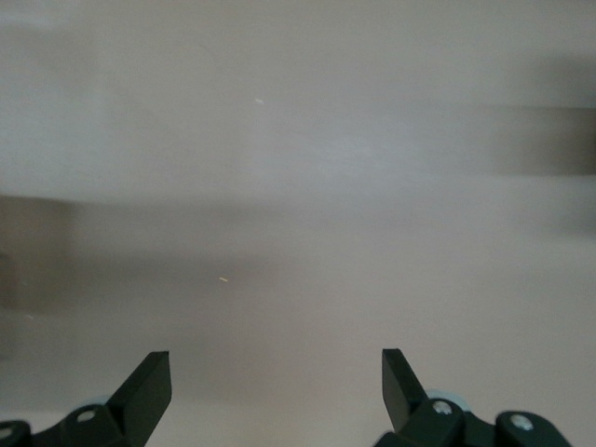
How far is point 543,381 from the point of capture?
0.567 meters

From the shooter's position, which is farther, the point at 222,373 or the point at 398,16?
the point at 222,373

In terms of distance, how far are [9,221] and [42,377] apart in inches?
9.87

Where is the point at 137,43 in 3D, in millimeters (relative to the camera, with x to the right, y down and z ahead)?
(-234, -262, 514)

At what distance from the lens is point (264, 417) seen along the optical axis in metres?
0.572

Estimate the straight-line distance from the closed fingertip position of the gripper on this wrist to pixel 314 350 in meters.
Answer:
0.421

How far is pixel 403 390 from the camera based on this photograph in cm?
11.7

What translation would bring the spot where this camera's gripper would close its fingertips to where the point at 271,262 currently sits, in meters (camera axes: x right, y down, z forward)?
(-0.033, -0.003, 0.383)

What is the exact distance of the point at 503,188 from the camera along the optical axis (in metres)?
0.536

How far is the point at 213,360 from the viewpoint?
0.562 m

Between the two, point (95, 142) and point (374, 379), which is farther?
point (374, 379)

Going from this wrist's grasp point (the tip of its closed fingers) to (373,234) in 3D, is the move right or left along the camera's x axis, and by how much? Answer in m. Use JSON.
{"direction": "right", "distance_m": 0.121}

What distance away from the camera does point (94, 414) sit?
0.339 feet

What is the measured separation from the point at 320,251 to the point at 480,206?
25.0 centimetres

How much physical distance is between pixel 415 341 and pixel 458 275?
4.81 inches

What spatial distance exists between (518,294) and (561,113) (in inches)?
10.93

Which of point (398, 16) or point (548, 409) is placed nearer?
point (398, 16)

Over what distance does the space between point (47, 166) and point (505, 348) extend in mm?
753

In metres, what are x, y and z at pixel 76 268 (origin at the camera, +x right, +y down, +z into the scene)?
(-0.342, 0.067, 0.548)

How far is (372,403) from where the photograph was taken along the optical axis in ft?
1.870

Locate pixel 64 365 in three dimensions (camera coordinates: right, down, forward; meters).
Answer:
(-0.372, 0.222, 0.563)

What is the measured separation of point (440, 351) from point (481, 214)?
0.727 feet

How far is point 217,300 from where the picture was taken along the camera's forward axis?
55.3 cm

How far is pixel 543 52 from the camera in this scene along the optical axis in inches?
20.30

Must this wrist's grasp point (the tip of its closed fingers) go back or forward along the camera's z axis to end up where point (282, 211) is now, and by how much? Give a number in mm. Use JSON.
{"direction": "forward", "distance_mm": 376}
